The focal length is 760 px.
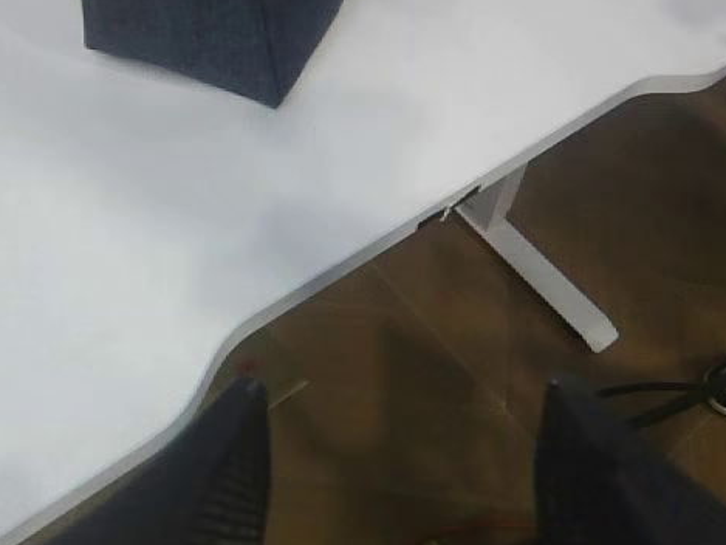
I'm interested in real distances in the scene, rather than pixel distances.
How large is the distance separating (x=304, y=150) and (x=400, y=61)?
0.102 meters

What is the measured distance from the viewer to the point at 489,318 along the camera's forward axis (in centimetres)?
131.4

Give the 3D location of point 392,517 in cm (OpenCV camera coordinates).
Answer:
(4.3, 35.4, 112.9)

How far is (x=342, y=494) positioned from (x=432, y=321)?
1.070ft

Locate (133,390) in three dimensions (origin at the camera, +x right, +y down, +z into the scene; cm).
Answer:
(-10.6, 5.5, 36.3)

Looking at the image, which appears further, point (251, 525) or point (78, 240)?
point (78, 240)

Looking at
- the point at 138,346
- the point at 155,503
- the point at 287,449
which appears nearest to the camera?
the point at 155,503

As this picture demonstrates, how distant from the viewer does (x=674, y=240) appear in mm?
1411

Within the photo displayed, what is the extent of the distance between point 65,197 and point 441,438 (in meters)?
0.881

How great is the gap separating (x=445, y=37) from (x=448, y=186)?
0.428 feet

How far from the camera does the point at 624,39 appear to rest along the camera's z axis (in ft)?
1.730

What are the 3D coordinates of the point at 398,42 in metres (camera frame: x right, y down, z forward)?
(0.024, -0.155, 0.506)

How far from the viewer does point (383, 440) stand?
1.189 meters

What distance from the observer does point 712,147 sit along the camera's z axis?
1.549 m

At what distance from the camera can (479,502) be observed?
1147mm

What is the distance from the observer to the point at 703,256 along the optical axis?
1.396m

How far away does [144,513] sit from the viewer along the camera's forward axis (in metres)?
0.083

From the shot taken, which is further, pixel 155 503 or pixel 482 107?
pixel 482 107

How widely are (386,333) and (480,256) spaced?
0.781ft

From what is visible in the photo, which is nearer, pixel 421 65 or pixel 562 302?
pixel 421 65

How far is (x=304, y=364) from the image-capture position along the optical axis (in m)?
1.244

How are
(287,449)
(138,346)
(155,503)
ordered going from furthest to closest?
(287,449) > (138,346) > (155,503)

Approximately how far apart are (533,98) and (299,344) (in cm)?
83.8
